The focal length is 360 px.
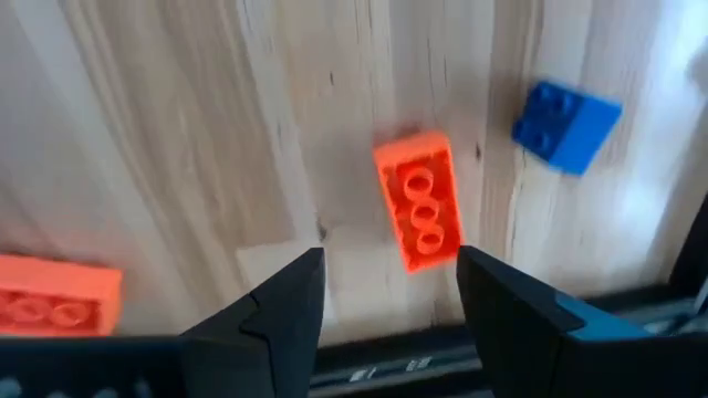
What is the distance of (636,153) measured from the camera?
7.71 inches

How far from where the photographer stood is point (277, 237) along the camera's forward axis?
189mm

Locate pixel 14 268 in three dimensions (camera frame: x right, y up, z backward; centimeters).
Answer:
(-15.9, -3.1, -16.5)

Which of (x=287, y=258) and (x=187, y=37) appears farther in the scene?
(x=287, y=258)

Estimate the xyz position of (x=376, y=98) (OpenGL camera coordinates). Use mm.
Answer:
(8, 46, -161)

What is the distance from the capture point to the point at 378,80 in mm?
157

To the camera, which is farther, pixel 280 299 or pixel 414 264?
pixel 414 264

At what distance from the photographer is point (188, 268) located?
191mm

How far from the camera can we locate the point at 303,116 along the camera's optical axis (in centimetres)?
16.0

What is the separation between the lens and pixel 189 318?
20.8 cm

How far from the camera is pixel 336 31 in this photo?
0.145 metres

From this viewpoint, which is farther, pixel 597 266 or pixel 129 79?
pixel 597 266

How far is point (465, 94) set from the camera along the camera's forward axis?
0.166m

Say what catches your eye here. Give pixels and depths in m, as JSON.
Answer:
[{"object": "orange block", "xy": [55, 297], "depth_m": 0.166}, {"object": "blue block", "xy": [566, 125], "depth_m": 0.146}, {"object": "red block", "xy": [422, 210], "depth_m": 0.170}]

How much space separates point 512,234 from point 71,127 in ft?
0.746

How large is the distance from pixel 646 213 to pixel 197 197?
10.23 inches

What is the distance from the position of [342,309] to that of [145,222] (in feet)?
0.395

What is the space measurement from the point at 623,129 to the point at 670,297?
5.42 inches
